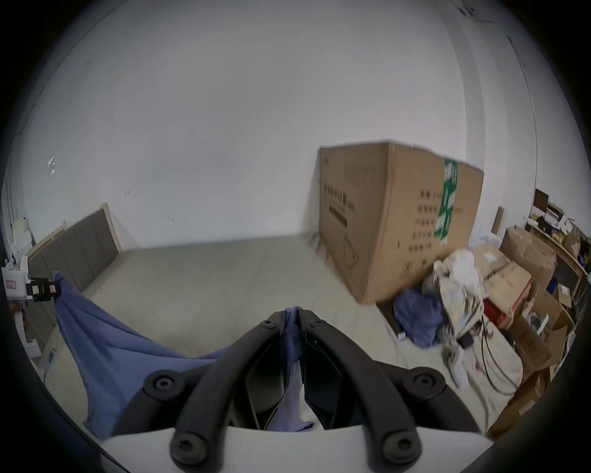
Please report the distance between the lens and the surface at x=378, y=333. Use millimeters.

429 mm

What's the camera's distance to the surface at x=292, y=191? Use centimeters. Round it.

96 cm

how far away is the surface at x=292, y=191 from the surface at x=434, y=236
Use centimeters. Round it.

74 cm

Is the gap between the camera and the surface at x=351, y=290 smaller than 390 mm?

no

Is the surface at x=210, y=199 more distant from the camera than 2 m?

no

